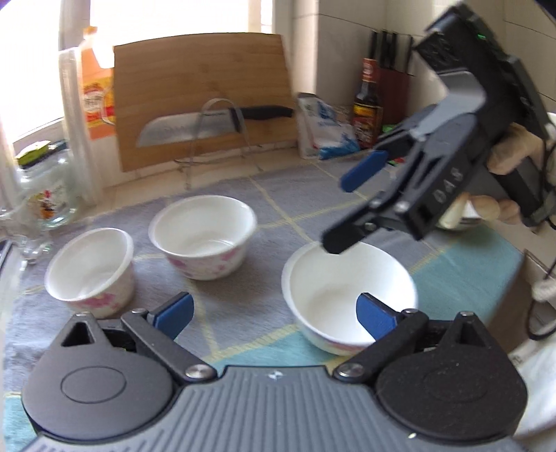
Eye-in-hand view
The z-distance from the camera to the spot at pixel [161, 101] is fifteen inches.
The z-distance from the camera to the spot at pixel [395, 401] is two inches.
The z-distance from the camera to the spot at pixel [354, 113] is twenty-two inches.
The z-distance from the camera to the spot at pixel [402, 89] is twenty-one inches.
